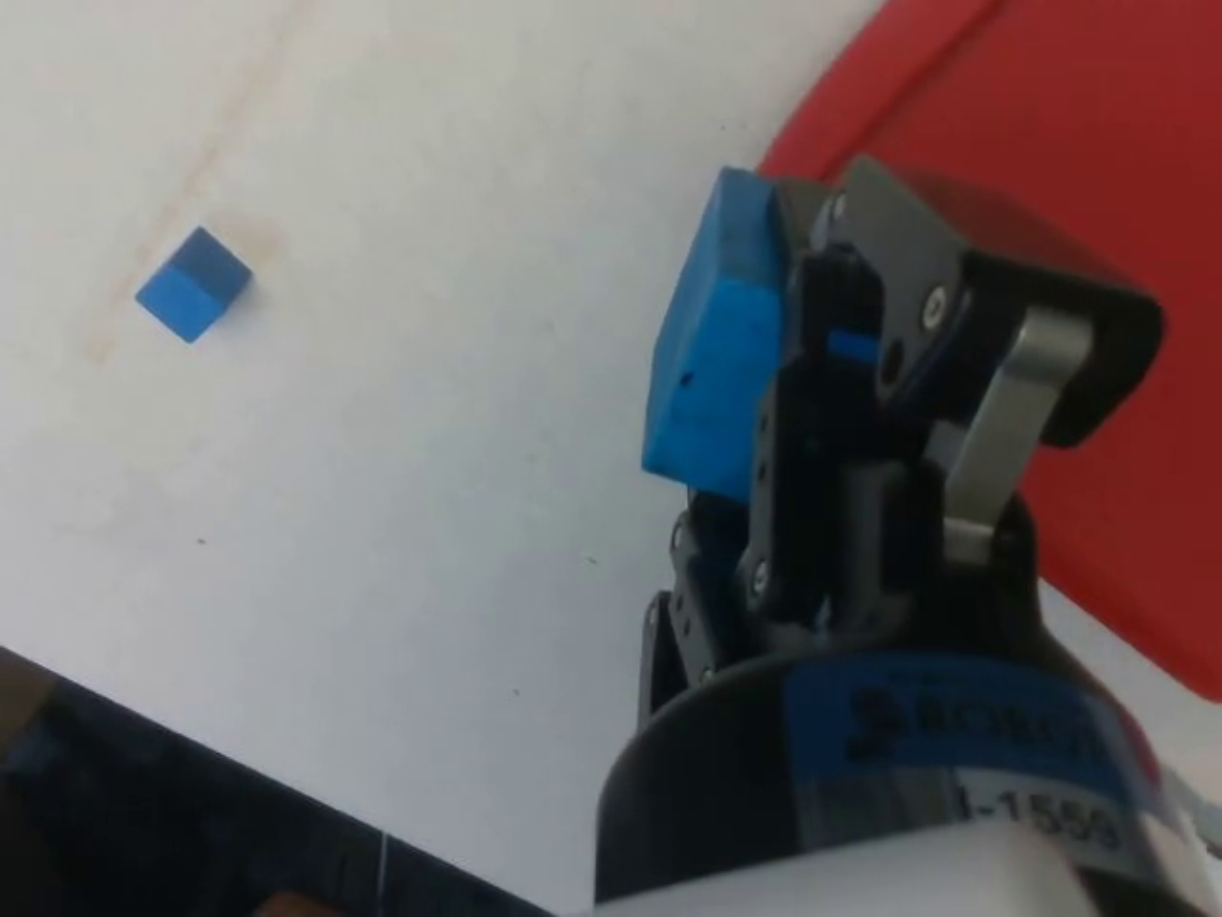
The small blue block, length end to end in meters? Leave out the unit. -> 0.040
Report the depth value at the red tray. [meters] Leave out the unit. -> 0.418
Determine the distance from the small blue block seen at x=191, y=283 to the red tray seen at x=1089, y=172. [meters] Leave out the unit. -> 0.342
